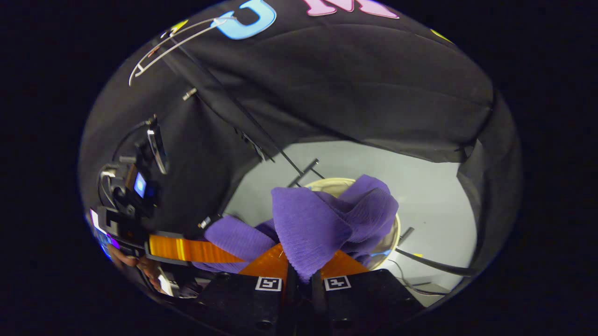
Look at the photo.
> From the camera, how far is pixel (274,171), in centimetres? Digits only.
128.3
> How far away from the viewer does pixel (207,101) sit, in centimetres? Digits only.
75.7
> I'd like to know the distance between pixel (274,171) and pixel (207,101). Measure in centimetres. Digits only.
84.9
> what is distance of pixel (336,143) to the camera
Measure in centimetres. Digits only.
109.6
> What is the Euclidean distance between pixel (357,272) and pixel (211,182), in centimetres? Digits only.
141.2
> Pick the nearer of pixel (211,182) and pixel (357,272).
pixel (357,272)
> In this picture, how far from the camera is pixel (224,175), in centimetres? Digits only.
129.0
